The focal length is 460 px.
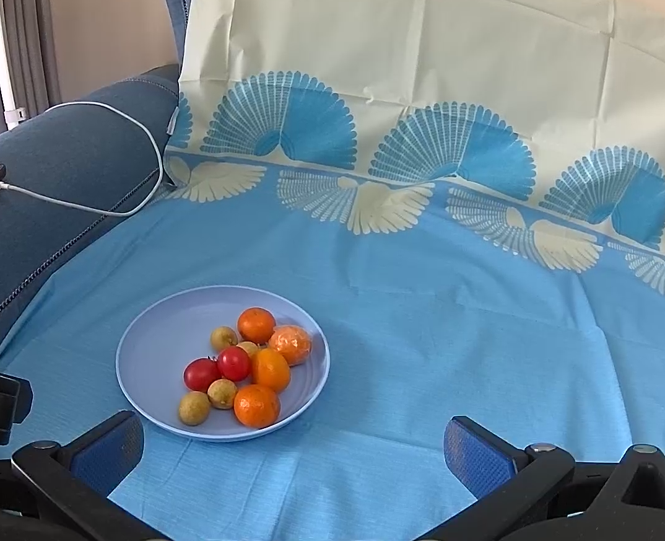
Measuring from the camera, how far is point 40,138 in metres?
0.502

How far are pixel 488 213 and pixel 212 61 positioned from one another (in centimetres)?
51.3

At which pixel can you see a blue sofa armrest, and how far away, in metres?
(8, 215), 0.410 metres

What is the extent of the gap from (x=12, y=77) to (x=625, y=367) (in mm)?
1158

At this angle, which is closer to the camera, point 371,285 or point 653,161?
point 371,285

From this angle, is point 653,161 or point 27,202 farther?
point 653,161

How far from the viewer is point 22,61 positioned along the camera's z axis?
2.741 ft

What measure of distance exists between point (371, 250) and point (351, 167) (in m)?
0.208

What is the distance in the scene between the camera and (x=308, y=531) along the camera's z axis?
0.299 m

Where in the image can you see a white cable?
(156, 150)

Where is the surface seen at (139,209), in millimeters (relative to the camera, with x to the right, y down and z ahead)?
(-293, -97, 667)

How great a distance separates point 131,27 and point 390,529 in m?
1.086

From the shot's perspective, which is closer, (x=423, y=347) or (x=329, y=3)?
(x=423, y=347)

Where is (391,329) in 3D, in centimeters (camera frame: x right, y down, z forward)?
(6.3, 6.3, 49.7)

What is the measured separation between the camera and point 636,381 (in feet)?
1.469

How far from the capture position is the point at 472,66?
674 millimetres

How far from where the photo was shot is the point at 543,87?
2.178 feet

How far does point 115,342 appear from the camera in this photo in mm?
433

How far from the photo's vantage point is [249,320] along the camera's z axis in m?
0.450
